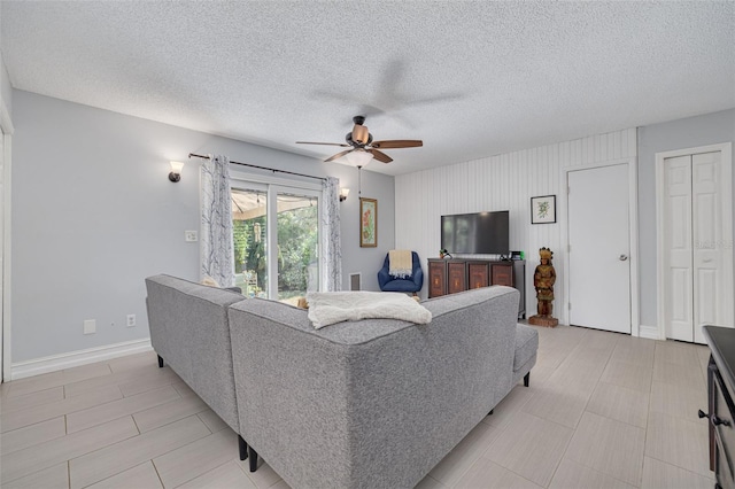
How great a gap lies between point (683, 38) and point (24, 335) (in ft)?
18.1

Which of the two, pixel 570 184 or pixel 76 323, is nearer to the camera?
pixel 76 323

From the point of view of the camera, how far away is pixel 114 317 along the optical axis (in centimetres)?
302

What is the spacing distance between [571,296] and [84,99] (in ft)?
19.0

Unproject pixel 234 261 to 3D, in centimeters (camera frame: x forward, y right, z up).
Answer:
(388, -170, -21)

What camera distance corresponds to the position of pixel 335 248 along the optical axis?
472 centimetres

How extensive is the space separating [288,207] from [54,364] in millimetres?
2909

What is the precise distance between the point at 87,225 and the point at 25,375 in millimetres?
1361

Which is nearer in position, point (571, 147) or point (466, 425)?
point (466, 425)

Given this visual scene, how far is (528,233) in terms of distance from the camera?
436 cm

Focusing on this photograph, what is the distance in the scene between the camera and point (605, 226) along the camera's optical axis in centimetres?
374

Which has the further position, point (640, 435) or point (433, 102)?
point (433, 102)

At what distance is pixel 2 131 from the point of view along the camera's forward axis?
2.47m

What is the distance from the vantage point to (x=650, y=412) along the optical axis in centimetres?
192

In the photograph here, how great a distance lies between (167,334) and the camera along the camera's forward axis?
2.29 m

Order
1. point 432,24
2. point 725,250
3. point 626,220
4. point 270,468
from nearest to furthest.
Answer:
point 270,468 → point 432,24 → point 725,250 → point 626,220

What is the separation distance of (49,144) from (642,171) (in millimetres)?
6094

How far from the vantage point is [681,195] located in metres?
3.31

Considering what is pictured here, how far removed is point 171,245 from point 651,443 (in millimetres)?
4232

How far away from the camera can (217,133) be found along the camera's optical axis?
363 cm

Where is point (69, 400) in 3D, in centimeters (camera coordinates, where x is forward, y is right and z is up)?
(217, -214, -112)

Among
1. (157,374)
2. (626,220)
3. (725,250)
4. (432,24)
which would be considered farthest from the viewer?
(626,220)

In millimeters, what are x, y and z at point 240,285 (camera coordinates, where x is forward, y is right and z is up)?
(3943, -1653, -531)
